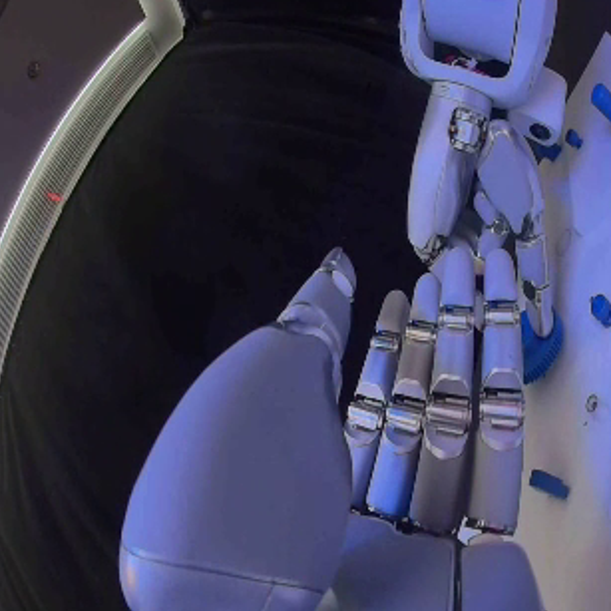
**Find the distance between the surface at (170,80) and the camera.**
112.2cm

**What's the 3D distance the surface at (347,148) to the surface at (307,229)?**
25.5cm

**Work out how far the surface at (265,134) is from the surface at (138,307).**
58.7cm

**Checking: how far is the surface at (307,229) from my camera right now?**
69.3cm

**camera to the surface at (303,116) distance pls**
82.8cm

**what depth is the surface at (337,102) at**
82.7cm

**Determine the distance from the surface at (303,116) to the surface at (170,80).**
84.6cm

